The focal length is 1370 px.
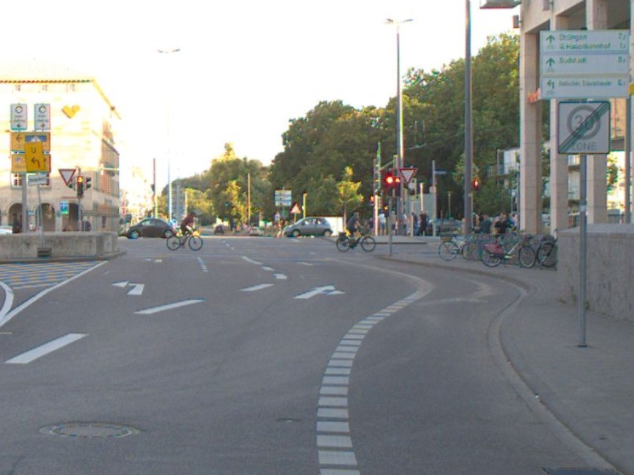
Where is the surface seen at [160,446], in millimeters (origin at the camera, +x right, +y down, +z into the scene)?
(-1108, 1411, 9668)

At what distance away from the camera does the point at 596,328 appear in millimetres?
18407

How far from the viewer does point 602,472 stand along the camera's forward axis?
9.28 m

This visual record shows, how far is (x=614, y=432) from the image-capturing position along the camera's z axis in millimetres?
10695

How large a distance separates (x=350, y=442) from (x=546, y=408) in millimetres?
2667

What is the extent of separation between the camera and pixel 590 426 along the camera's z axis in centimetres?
1097

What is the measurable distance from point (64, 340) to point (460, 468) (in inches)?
326

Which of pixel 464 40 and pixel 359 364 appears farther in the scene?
pixel 464 40

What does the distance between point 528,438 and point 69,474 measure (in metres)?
3.78

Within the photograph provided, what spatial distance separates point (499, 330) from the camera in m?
19.0

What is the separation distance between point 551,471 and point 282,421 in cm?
253

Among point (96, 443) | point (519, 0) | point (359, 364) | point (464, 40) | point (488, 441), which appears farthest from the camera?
point (464, 40)

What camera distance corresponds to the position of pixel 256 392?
41.5 feet

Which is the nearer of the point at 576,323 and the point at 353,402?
the point at 353,402

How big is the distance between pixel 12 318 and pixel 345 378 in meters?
6.96

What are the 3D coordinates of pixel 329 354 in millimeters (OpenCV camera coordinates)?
(138, 1269, 15717)

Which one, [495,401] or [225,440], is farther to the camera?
[495,401]

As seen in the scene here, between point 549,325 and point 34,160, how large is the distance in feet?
90.3

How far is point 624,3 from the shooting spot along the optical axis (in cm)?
5304

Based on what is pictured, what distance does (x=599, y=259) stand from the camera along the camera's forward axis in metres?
20.9

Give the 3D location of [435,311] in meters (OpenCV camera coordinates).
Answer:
(1.84, 1.10, 21.91)

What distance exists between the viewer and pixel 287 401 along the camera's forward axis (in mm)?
12143

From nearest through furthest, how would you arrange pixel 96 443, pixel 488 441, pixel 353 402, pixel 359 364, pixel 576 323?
1. pixel 96 443
2. pixel 488 441
3. pixel 353 402
4. pixel 359 364
5. pixel 576 323
